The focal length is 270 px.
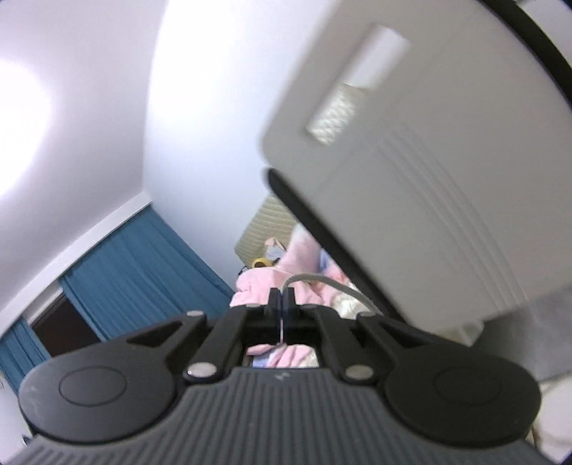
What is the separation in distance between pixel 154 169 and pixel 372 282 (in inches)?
118.38

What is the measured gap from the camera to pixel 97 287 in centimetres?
260.8

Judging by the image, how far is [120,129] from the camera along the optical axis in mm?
2143

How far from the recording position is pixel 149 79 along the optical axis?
6.338ft

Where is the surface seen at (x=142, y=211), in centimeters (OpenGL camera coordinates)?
(-190.6, 26.9, -332.8)

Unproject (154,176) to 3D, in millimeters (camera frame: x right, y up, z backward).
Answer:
(-1498, 645, -2868)

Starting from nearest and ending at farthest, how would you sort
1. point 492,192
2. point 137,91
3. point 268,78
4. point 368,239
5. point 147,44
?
point 492,192 < point 368,239 < point 268,78 < point 147,44 < point 137,91

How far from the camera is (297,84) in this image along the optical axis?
0.795 ft

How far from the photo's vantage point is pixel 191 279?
3109mm

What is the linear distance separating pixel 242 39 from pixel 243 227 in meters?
1.519

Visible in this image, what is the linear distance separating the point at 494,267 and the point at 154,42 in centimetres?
249.0

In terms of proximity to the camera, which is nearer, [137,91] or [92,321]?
[137,91]

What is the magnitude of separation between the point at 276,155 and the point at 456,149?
20.5cm

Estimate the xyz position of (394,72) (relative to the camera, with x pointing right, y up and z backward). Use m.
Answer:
(0.092, 0.128, -0.175)

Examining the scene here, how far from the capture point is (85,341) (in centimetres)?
238.5

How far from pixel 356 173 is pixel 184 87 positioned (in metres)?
1.984

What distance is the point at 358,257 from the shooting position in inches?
12.28

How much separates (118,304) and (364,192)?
3.202 meters

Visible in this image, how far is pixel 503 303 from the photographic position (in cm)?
19.8

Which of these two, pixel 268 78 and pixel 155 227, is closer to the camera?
pixel 268 78

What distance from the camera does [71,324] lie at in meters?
2.397

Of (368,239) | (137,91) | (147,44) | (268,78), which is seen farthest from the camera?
(137,91)

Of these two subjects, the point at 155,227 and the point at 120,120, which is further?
the point at 155,227
